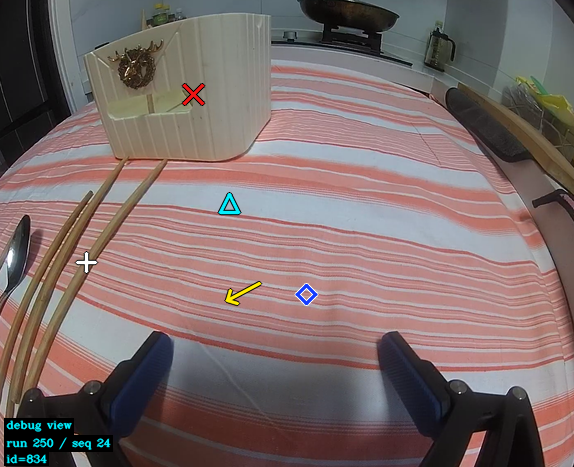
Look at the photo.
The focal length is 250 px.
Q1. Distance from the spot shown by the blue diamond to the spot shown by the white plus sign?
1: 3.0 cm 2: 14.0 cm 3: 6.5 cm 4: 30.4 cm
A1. 2

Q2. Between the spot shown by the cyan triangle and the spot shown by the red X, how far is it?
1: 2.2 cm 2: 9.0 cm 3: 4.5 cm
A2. 2

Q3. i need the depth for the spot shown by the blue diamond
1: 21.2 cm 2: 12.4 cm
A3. 2

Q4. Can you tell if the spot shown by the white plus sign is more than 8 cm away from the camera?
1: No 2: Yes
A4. 2

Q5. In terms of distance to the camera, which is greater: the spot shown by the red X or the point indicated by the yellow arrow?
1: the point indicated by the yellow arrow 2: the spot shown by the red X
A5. 2

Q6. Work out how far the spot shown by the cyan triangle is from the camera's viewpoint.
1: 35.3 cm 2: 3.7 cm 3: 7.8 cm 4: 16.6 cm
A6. 4

